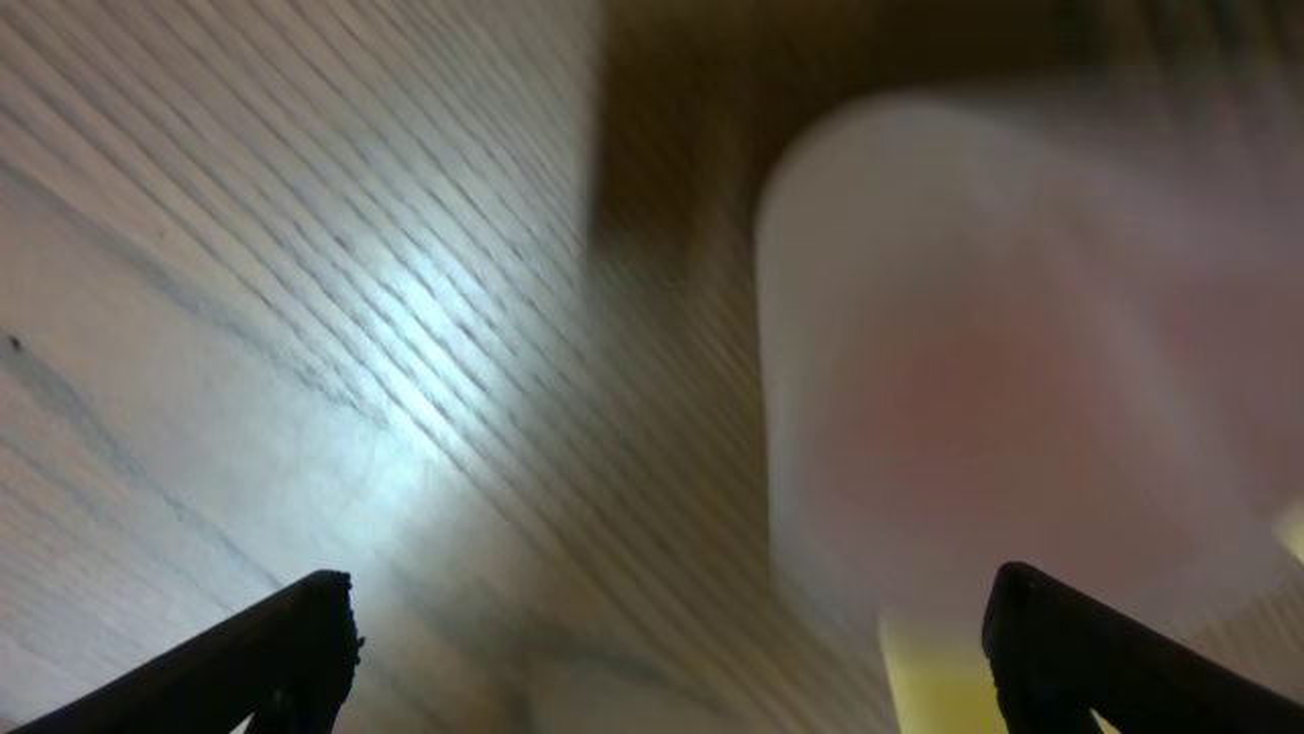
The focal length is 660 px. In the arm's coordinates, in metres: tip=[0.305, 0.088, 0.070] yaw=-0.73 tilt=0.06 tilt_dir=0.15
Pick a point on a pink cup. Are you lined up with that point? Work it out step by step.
Pink cup: pixel (979, 349)
Going straight down, the gripper lands at: (641, 372)
Error right in the picture ≈ 0.087 m
Error up in the picture ≈ 0.007 m
Picture right, in the arm's axes = (cos(yaw), sin(yaw)) = (cos(-0.73), sin(-0.73)) = (0.745, -0.667)
Picture up, in the arm's axes = (-sin(yaw), cos(yaw)) = (0.667, 0.745)
Move = error right * picture right + error up * picture up = 0.087 * (0.745, -0.667) + 0.007 * (0.667, 0.745) = (0.069, -0.053) m
Goal = tip + move = (0.305, 0.088) + (0.069, -0.053) = (0.374, 0.035) m
Length of the move = sqrt(0.069^2 + (-0.053)^2) = 0.087 m
Lined up (within 0.02 m)? 0.087 >= 0.02, so no
